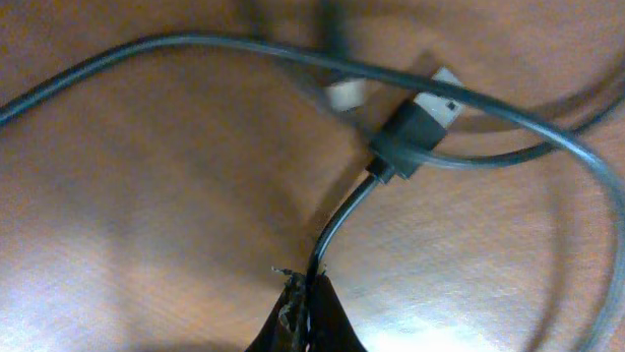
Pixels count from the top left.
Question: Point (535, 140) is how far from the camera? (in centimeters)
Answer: About 9.9cm from the camera.

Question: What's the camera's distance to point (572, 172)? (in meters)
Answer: Point (572, 172) sits about 0.101m away.

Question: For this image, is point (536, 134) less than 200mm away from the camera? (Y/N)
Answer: Y.

